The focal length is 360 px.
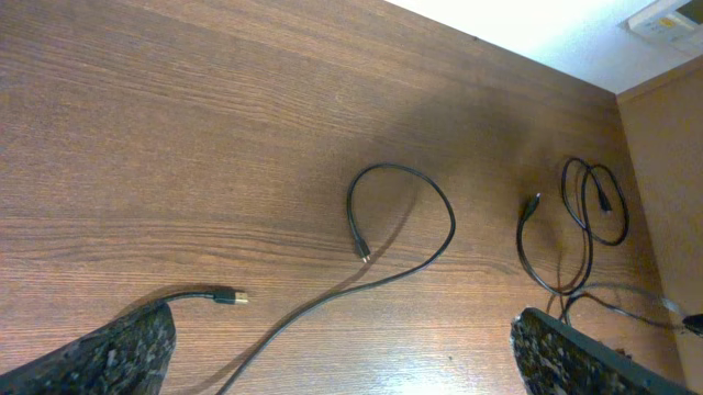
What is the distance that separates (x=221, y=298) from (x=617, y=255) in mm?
706

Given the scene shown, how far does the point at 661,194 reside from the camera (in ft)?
2.407

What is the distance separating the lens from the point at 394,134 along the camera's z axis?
505mm

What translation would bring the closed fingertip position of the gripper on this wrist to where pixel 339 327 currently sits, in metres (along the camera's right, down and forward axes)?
(-0.013, 0.111, 0.304)

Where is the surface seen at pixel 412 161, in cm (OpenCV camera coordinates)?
(8.5, -5.2, 50.5)

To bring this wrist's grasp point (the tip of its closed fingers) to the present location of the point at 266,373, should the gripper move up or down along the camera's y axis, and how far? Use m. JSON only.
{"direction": "down", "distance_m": 0.141}

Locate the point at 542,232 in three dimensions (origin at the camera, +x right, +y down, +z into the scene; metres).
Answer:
(0.314, 0.056, 0.589)

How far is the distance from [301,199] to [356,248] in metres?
0.089

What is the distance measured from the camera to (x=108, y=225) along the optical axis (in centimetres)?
32.7

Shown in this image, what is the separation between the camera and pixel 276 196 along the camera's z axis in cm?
40.6

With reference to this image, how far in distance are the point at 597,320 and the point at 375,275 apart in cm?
43.0

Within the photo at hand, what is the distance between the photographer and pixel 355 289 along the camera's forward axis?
41.9 centimetres

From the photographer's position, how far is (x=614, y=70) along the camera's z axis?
0.743 metres

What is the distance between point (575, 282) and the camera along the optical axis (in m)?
0.594

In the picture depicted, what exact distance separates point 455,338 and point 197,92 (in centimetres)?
43.4

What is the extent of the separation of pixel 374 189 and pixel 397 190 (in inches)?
1.40

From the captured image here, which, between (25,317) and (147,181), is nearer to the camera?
(25,317)

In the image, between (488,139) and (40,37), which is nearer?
(40,37)

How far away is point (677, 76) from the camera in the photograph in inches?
29.04

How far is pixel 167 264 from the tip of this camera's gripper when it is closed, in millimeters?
304

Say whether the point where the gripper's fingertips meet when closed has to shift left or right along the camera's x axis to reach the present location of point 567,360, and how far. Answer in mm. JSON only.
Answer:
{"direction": "right", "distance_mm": 47}

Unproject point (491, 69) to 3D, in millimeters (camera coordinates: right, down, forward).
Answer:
(251, -232, 641)

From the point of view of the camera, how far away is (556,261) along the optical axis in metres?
0.586

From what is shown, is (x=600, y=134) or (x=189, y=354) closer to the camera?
(x=189, y=354)

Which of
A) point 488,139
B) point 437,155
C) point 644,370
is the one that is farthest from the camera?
point 488,139

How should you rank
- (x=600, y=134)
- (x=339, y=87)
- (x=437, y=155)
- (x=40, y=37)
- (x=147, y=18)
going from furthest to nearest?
(x=600, y=134), (x=437, y=155), (x=339, y=87), (x=147, y=18), (x=40, y=37)

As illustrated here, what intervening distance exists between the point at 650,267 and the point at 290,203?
0.743m
